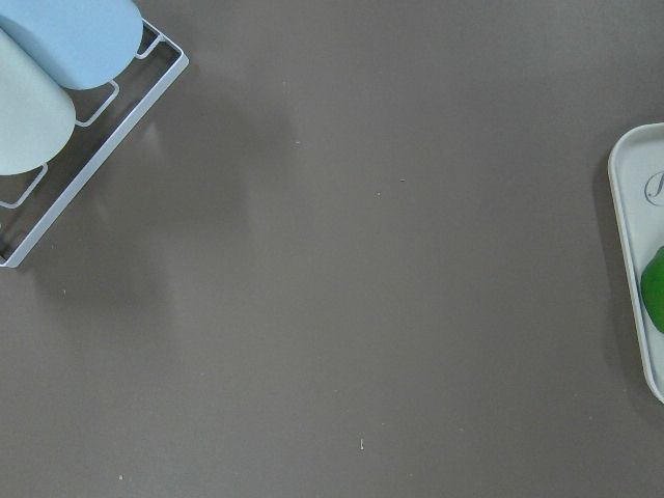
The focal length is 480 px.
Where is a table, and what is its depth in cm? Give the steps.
Pixel: (363, 310)
Endpoints: (36, 248), (619, 248)
Size in the image = 619 − 36 = 583 px
True size ≈ 46.4 cm
Distance = focal length × true size / size in the image = 480 × 46.4 / 583 = 38.2 cm
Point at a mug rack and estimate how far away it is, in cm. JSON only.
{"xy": [103, 155], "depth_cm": 39.3}
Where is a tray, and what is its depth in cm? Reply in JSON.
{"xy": [621, 229], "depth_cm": 36.3}
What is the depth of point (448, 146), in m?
0.39
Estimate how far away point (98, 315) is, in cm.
38.5
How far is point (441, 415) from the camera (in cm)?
36.6
